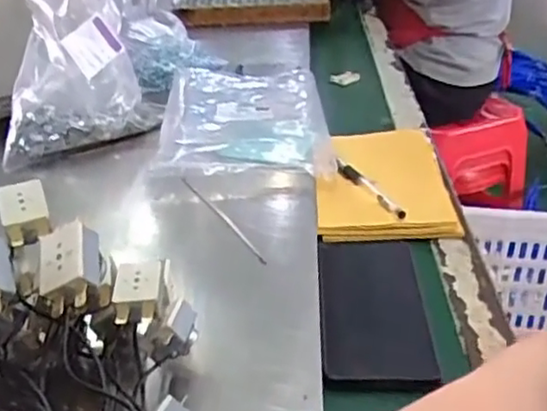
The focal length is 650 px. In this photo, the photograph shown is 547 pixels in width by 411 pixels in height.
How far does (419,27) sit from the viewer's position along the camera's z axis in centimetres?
144.2

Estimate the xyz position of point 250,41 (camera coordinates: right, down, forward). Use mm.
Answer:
(-40, -281, 1131)

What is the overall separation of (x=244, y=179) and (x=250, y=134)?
87 mm

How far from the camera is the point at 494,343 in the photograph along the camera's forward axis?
478 millimetres

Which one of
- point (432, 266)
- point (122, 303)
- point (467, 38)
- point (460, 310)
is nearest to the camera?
point (122, 303)

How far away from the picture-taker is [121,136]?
74.8cm

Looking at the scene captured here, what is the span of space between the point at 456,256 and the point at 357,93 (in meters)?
0.44

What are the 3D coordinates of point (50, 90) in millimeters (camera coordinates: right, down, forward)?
(-249, -128, 726)

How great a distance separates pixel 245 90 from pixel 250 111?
7.6cm

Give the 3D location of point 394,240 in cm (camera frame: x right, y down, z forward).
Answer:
(10.9, 3.2, 59.9)

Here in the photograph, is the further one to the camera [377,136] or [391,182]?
[377,136]

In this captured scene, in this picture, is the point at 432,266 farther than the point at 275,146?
No

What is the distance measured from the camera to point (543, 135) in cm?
240.7

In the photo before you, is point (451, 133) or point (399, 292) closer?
point (399, 292)

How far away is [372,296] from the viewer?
0.58 meters

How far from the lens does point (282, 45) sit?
1.13 metres

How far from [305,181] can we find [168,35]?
1.313ft

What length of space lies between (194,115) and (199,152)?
10.1 centimetres

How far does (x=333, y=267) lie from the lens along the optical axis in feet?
1.96

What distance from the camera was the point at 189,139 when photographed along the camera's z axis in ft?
2.28

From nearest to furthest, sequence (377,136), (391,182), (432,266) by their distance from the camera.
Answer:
(432,266) < (391,182) < (377,136)

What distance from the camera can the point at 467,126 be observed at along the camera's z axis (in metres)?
1.57

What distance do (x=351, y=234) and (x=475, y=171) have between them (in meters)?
1.09
